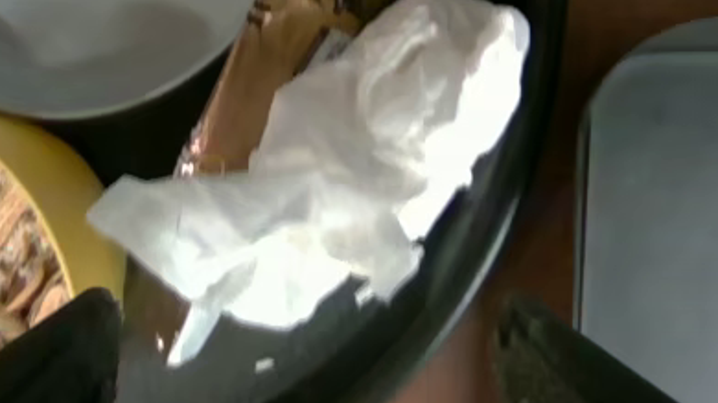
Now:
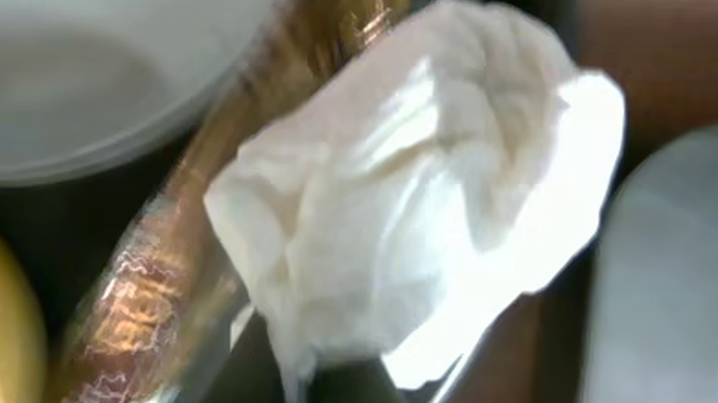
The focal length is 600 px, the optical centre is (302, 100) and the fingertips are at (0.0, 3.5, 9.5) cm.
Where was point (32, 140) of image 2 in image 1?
[111, 83]
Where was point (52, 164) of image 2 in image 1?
[125, 100]
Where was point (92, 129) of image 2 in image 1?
[159, 73]
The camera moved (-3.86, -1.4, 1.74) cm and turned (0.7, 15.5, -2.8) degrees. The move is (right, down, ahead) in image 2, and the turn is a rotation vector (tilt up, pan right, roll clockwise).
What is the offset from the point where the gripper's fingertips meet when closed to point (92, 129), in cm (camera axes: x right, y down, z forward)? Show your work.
In image 1: (159, 73)
Lens distortion: small
With the camera's turn undone = (159, 73) rotated by (-0.7, -15.5, 2.8) degrees = (-28, 66)
Parallax in x = -28 - 92 = -120 px
Pixels from centre = -28 - 302 = -330 px
Depth = (focal length * move right - pixels from centre * move ahead) / parallax = (600 * (-3.86) - (-330) * 1.74) / (-120) = (-2316 - (-574.2)) / (-120) = -1741.8 / (-120) = 14.5 cm
Right of the camera = (x - centre x) * depth / focal length = (92 - 302) * 14.5 / 600 = -5.1 cm
Down from the camera = (y - centre y) * depth / focal length = (129 - 100) * 14.5 / 600 = 0.7 cm
Offset = (right, down, depth) - fingertips = (-5.1, 0.7, 14.5) - (0.0, 3.5, 9.5) = (-5.1, -2.8, 5.0) cm
Between the fingers? no
